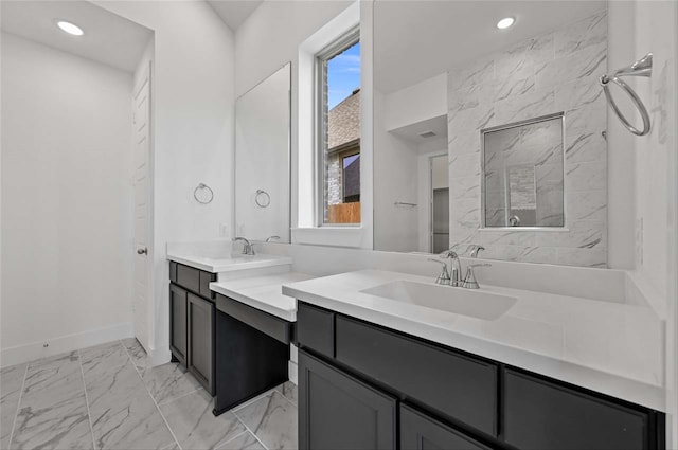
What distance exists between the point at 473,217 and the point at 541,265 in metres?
0.30

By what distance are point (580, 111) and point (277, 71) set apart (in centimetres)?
194

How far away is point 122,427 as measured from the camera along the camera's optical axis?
1.53 m

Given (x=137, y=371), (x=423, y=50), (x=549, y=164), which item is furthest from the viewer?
(x=137, y=371)

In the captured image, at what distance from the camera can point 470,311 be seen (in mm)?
1012

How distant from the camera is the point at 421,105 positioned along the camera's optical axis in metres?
1.37

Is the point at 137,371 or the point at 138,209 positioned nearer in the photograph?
the point at 137,371

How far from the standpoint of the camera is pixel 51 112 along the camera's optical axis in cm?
236

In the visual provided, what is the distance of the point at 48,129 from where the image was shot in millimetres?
2350

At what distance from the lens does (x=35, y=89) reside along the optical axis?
2.29 m

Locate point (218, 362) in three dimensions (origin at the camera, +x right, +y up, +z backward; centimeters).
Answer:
(-70, -80, -165)

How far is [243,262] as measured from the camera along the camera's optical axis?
6.12ft

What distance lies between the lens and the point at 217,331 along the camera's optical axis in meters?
1.64

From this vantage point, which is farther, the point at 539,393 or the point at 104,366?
the point at 104,366

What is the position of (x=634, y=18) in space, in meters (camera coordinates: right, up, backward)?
(0.87, 0.61, -0.84)

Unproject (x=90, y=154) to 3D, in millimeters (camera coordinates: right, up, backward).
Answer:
(-2224, 635, -2549)

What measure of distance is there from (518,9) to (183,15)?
97.8 inches

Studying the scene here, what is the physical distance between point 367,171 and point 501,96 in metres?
0.70

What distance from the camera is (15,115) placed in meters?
2.21

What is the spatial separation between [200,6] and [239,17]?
32 cm

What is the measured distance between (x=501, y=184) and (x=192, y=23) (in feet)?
8.93

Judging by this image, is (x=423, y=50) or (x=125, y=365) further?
(x=125, y=365)

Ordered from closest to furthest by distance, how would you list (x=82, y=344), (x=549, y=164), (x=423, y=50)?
1. (x=549, y=164)
2. (x=423, y=50)
3. (x=82, y=344)
